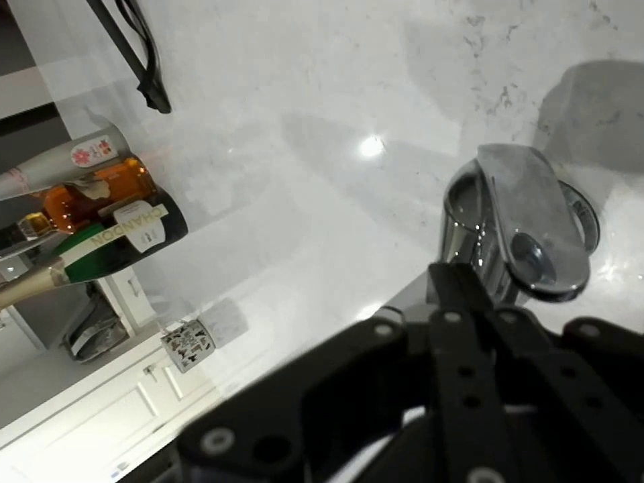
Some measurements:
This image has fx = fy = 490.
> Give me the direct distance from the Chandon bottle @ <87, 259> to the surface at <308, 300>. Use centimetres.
about 34.9 cm
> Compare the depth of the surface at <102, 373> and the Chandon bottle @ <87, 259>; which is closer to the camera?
the Chandon bottle @ <87, 259>
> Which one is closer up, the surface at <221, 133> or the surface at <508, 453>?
the surface at <508, 453>
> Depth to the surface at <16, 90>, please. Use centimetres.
about 201.9 cm
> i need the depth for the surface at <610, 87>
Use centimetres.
about 19.6 cm
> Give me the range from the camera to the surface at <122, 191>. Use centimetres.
about 79.3 cm
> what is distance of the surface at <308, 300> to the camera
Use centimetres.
about 58.5 cm
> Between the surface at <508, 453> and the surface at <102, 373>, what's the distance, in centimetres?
about 282.7 cm
